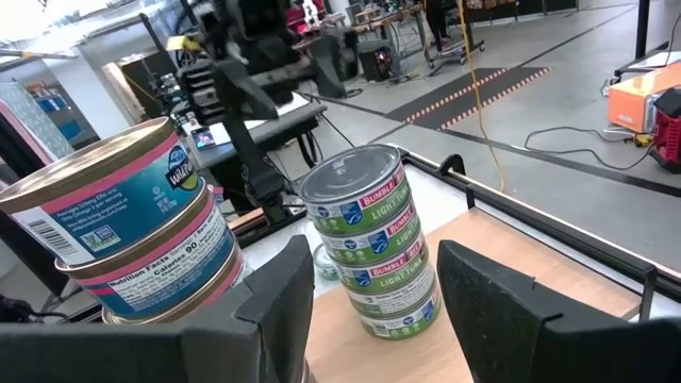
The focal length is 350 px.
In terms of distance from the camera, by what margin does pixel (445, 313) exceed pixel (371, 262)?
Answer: Roughly 55mm.
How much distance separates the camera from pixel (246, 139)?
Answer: Pixel (246, 139) sits about 770mm away.
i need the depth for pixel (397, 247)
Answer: I'd estimate 264mm.
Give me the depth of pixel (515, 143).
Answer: About 2566mm from the camera.
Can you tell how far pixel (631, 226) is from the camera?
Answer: I'd estimate 1582mm.
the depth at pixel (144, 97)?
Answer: The camera is 4836mm from pixel (144, 97).
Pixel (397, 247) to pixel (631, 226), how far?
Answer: They're about 1853mm apart.
